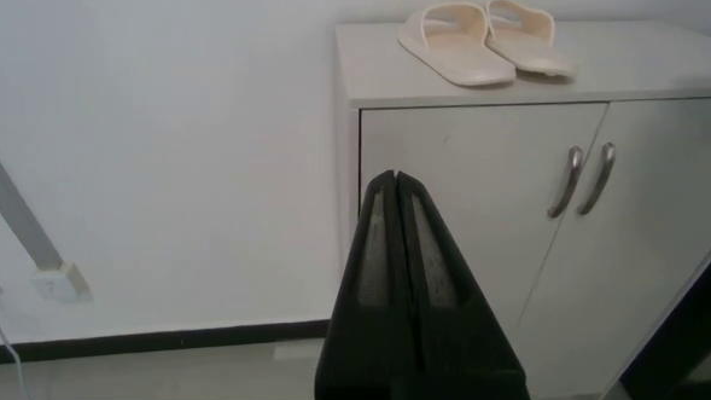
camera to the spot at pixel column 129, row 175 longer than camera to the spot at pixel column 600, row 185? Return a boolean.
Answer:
True
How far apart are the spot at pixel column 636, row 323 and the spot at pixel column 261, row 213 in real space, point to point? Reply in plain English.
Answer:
I get 30.5 inches.
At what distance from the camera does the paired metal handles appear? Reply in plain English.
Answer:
18.3 inches.
